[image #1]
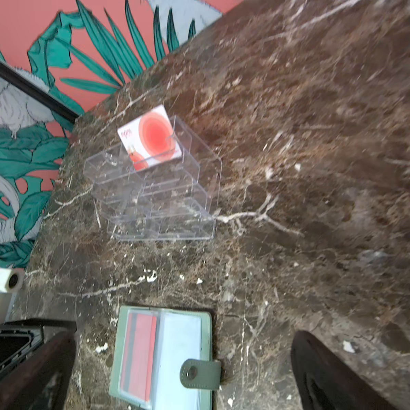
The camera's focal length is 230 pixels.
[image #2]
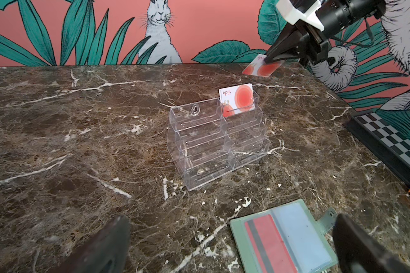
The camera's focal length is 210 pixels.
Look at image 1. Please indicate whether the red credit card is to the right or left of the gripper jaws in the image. left
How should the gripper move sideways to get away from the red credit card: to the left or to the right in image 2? left
